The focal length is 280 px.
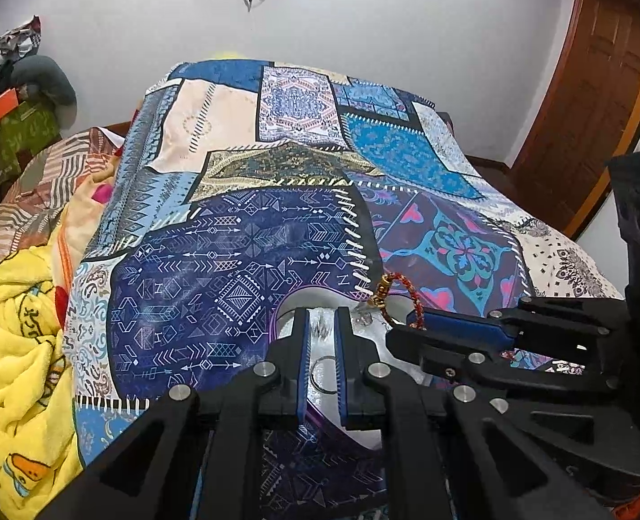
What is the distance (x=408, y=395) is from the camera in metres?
0.07

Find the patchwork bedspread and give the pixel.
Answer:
(241, 245)

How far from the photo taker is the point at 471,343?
0.10m

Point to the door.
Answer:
(592, 92)

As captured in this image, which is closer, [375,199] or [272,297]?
[272,297]

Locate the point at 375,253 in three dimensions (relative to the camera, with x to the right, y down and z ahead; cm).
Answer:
(4.5, -0.5, 21.9)

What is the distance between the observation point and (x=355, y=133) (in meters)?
0.51

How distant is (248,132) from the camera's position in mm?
427

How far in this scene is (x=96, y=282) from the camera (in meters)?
0.17

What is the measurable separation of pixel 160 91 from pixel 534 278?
2.237 feet

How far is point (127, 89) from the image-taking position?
0.91 m

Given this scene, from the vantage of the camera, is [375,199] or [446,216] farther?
[446,216]

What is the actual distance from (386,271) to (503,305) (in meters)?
0.13

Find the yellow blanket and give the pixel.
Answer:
(13, 331)

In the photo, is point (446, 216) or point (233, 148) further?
point (233, 148)

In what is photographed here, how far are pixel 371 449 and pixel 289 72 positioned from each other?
2.345 ft

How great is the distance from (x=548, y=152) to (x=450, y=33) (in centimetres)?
108.8

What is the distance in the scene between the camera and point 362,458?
126 mm

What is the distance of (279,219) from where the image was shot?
216 mm

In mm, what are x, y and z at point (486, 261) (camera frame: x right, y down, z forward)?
(164, 3, 237)
